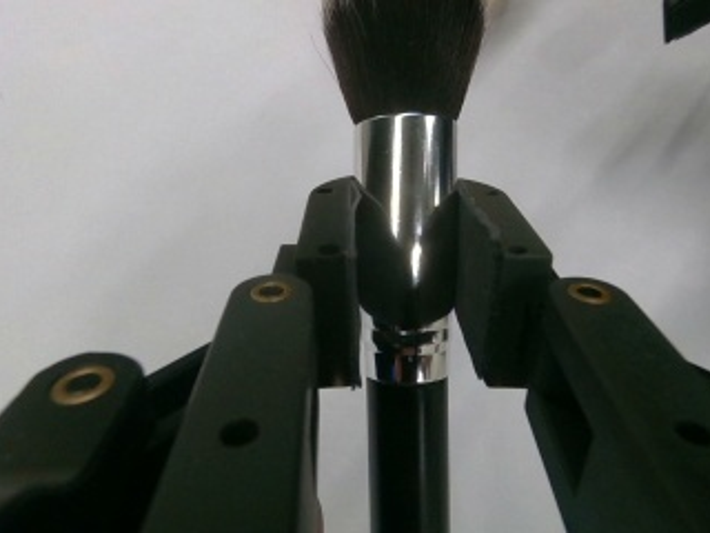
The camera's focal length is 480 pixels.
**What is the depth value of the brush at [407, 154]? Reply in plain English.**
3.8 inches from the camera.

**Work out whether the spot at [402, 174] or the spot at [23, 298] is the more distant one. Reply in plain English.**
The spot at [23, 298] is further.

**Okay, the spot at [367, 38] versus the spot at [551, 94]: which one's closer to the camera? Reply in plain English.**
The spot at [367, 38] is nearer the lens.

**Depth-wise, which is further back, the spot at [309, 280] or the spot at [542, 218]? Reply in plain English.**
The more distant is the spot at [542, 218].

